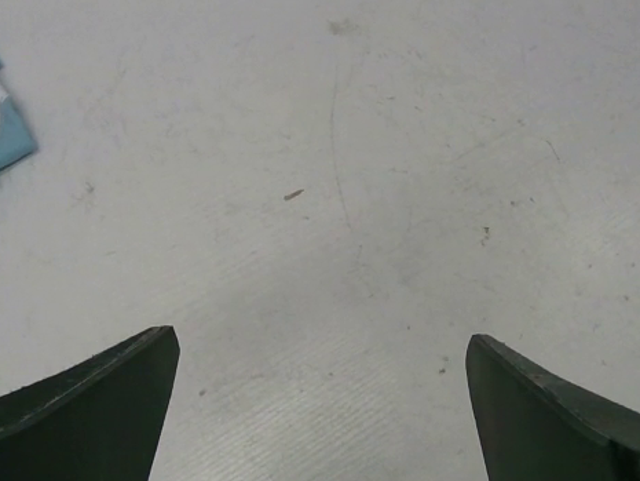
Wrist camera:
### If you measured straight from the spot at pixel <592, 32> to the spot at pixel <560, 259> with a ruler, what would you get? Roughly is fine.
17 centimeters

### If you measured straight from the spot at pixel <10, 142> to the spot at pixel <339, 467> with a ruler, what would you get? Roughly is fine.
27 centimeters

### If you measured straight from the spot at pixel <636, 210> to the spot at pixel <479, 178> with a ruler, what would you get? Roughly is fine.
9 centimeters

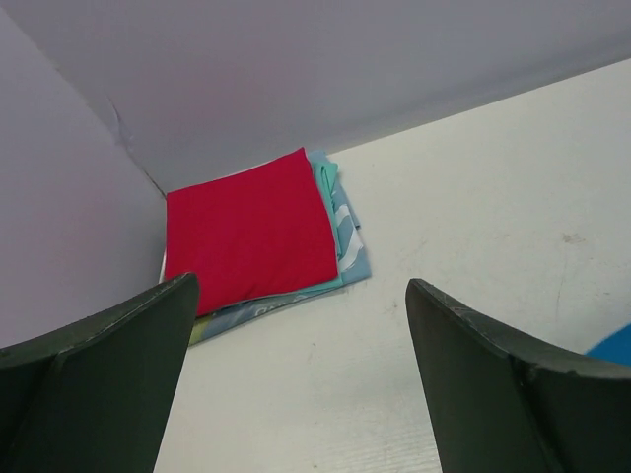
### If you measured straight from the spot at pixel <168, 72> to the spot at pixel <114, 32> with a ruler, what would you get? Roughly is fine.
7 centimeters

### If you measured straight from the spot at pixel <116, 103> to the spot at pixel <553, 321> with a ruler, what would you get? Roughly is fine.
60 centimeters

### If you measured straight from the spot at pixel <236, 85> to the spot at pixel <436, 255> with a ruler, what would you get? Roughly is fine.
36 centimeters

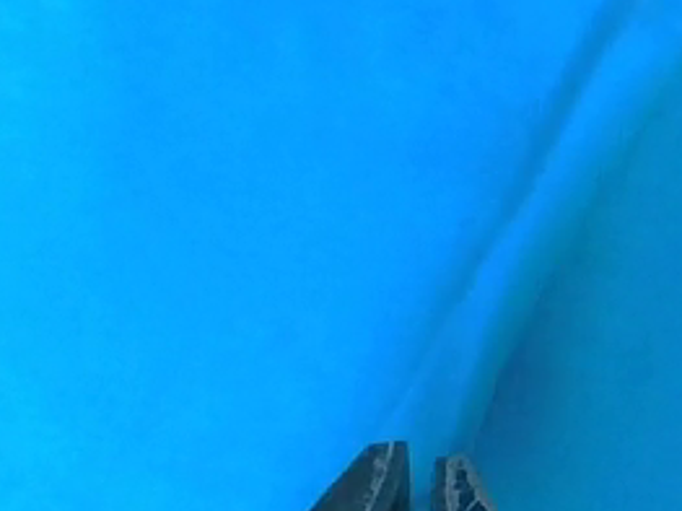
### If you measured straight from the spot at pixel <545, 89> to the spot at pixel <35, 455> with a ruler, what would you get? Roughly is fine.
11 centimeters

### If you measured straight from the spot at pixel <76, 128> to the spot at pixel <392, 169> with a ruler, what would you get? Roughly is fine.
5 centimeters

### If you measured straight from the spot at pixel <55, 359> to the spot at pixel <436, 346> with a ruler, what would you get? Roughly is fine.
7 centimeters

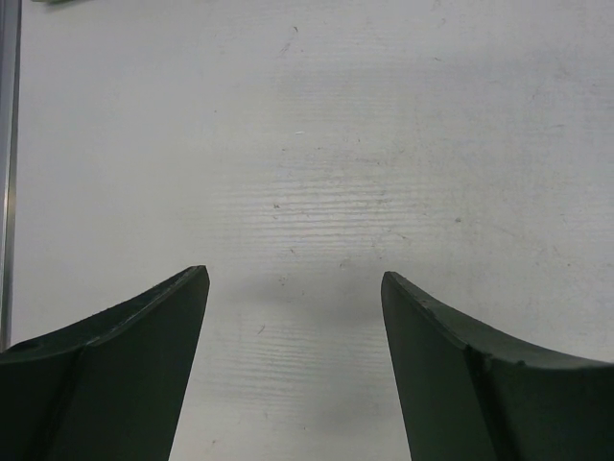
### If you measured straight from the spot at pixel <80, 396> to the spot at pixel <384, 21> with a ruler, what would you get? Roughly is fine.
25 centimeters

### If you measured straight from the spot at pixel <314, 64> to the spot at pixel <273, 426> with a ruler, what would you get? Roughly is fine.
23 centimeters

### If you measured straight from the spot at pixel <138, 317> to the spot at pixel <458, 279> with a ruler, what would you get? Roughly is fine.
19 centimeters

